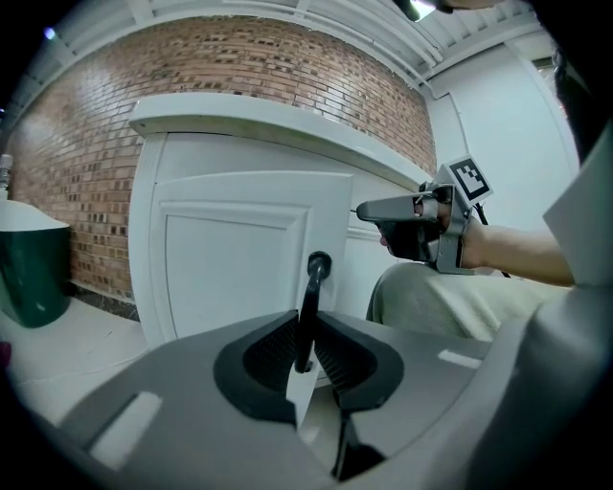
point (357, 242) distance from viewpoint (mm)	297
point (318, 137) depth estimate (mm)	198
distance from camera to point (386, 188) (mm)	307
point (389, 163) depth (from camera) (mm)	250
